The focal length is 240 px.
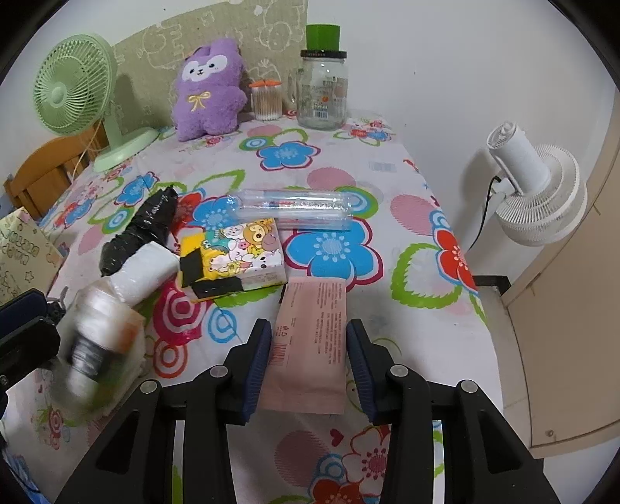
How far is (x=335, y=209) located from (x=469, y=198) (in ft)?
2.11

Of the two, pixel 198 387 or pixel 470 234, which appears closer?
pixel 198 387

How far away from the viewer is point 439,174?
1.784 ft

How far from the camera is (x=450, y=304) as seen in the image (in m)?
0.16

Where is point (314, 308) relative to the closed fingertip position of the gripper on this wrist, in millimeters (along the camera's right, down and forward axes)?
(3, -12, 6)

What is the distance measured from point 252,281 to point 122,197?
268mm

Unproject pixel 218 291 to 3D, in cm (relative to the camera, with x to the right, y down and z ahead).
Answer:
(-6.1, 1.8, 15.4)

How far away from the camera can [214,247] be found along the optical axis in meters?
0.16

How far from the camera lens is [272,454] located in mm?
100

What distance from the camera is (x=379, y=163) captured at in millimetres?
282

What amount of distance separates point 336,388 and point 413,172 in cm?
28.0

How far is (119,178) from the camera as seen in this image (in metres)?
0.29

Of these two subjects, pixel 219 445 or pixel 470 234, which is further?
pixel 470 234

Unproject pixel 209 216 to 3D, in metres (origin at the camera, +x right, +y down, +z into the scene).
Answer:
(-0.097, -0.048, 0.217)

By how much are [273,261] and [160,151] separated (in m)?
0.37

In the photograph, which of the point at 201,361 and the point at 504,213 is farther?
the point at 504,213

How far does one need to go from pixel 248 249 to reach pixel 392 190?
0.17 metres

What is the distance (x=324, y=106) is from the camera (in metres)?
0.31

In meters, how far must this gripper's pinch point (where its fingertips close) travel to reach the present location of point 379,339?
0.05

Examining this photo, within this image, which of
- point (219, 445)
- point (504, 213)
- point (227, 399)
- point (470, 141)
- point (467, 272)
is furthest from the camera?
point (470, 141)

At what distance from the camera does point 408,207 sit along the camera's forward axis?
8.94 inches

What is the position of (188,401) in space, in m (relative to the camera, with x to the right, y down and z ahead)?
(-0.037, 0.042, 0.059)

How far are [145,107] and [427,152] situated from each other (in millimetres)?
719

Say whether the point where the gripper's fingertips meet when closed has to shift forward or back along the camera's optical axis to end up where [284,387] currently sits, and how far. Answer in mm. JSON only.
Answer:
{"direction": "back", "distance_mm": 32}

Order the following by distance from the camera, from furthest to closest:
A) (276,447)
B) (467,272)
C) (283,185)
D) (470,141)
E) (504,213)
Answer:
1. (470,141)
2. (504,213)
3. (283,185)
4. (467,272)
5. (276,447)

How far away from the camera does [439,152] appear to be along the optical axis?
0.49 meters

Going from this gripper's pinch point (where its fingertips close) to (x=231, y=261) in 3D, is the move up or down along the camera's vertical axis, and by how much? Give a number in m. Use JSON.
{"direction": "up", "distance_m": 0.039}
